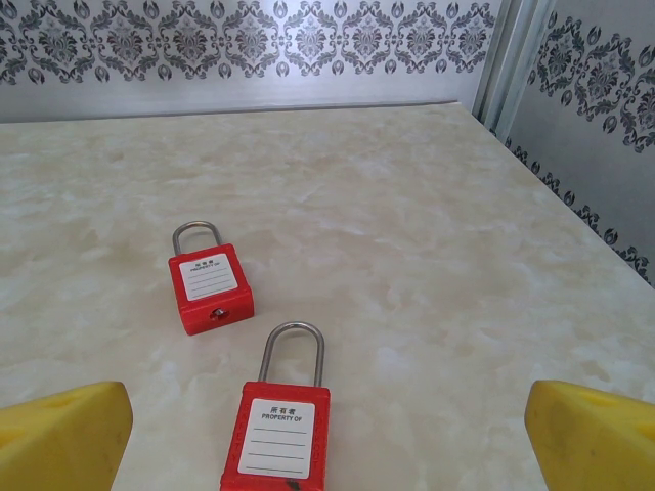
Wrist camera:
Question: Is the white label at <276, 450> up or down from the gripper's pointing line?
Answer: down

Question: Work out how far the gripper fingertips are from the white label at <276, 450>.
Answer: approximately 8.0 centimeters

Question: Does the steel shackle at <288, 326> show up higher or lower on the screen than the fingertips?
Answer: higher

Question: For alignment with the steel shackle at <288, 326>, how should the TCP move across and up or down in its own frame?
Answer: left 2.2 centimeters and down 6.0 centimeters

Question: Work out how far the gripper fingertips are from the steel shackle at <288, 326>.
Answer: approximately 12.7 centimeters

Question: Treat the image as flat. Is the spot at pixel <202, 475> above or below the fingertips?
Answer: below

